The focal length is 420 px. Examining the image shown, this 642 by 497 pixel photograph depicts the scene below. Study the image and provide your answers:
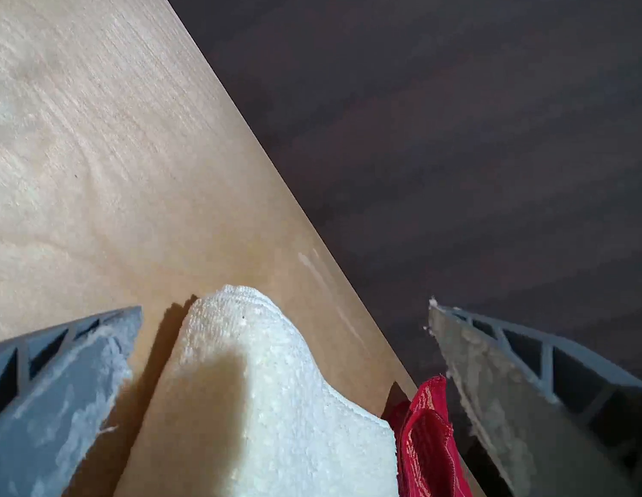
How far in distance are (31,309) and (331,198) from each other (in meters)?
0.875

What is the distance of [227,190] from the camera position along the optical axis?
0.280 m

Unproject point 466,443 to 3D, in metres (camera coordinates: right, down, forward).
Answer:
(0.470, 0.633, 1.360)

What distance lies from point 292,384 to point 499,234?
2.915ft

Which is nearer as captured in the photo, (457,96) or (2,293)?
(2,293)

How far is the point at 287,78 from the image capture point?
2.733 feet

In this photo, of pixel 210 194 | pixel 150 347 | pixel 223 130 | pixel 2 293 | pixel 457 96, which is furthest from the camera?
pixel 457 96

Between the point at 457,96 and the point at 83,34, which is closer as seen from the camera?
the point at 83,34

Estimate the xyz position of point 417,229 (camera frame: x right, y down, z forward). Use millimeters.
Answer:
(231, -42, 997)

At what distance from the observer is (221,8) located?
75.5 cm

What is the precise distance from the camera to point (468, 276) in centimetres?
104.7

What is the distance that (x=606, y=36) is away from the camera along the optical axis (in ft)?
2.229

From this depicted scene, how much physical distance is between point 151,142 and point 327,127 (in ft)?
2.295

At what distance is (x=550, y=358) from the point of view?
0.082 meters

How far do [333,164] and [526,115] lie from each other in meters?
0.412

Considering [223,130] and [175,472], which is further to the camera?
[223,130]

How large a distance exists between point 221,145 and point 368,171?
0.679 meters

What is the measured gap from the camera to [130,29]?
0.234 m

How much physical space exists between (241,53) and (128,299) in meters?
0.757

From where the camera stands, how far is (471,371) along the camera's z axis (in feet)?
0.316

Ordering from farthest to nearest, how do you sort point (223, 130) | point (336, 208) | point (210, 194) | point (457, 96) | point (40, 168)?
point (336, 208) → point (457, 96) → point (223, 130) → point (210, 194) → point (40, 168)

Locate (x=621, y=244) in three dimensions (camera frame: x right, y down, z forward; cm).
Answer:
(69.1, 0.2, 92.0)

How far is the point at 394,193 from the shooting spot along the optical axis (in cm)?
95.6
